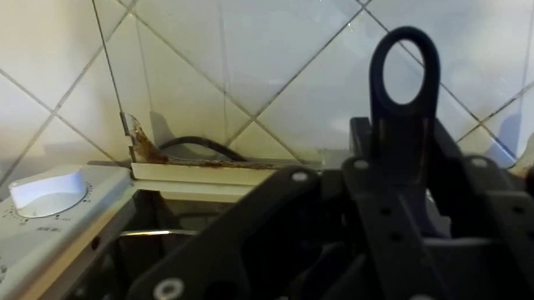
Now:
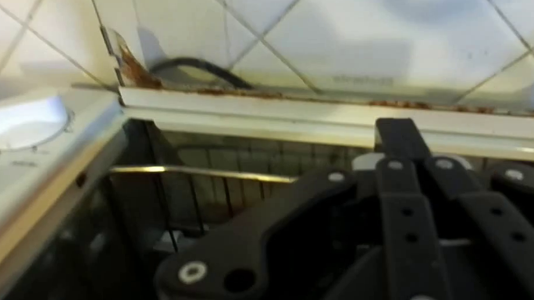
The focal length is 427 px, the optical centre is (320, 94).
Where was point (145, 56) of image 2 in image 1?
[155, 136]
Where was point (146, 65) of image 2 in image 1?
[156, 144]
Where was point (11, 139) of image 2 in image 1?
[37, 209]
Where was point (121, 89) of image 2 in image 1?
[133, 164]
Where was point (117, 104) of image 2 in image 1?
[128, 177]
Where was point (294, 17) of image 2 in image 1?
[282, 100]
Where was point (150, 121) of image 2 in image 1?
[157, 192]
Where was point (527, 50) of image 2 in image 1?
[478, 123]
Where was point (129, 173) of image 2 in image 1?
[136, 237]
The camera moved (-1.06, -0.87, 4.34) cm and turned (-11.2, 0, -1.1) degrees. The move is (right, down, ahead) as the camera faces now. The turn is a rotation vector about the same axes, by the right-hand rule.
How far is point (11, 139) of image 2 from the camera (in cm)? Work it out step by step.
Match in image 1: (37, 209)
Lens distortion: small
With the camera's turn undone = (37, 209) rotated by (11.2, 0, 1.1) degrees = (44, 118)
Parallax in x = 44 − 11 = 33 px
Pixels from centre = 44 − 320 = -276 px
Depth = (focal length × move right − pixels from centre × move ahead) / parallax = (427 × (-1.06) − (-276) × 4.34) / 33 = (-452.62 − (-1197.84)) / 33 = 745.22 / 33 = 22.6 cm
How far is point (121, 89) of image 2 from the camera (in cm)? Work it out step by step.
Match in image 1: (133, 164)
Lens distortion: small
With the camera's turn undone = (133, 164) rotated by (11.2, 0, 1.1) degrees = (135, 76)
Parallax in x = 135 − 121 = 14 px
Pixels from centre = 135 − 320 = -185 px
Depth = (focal length × move right − pixels from centre × move ahead) / parallax = (427 × (-1.06) − (-185) × 4.34) / 14 = (-452.62 − (-802.9)) / 14 = 350.28 / 14 = 25.0 cm
